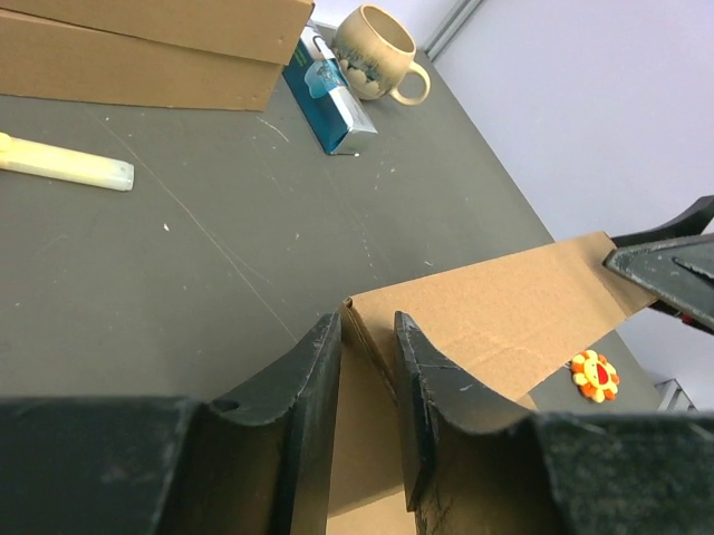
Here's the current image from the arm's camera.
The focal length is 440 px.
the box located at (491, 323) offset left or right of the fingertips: 5.4 centimeters to the right
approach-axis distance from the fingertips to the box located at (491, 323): 2.1 centimeters
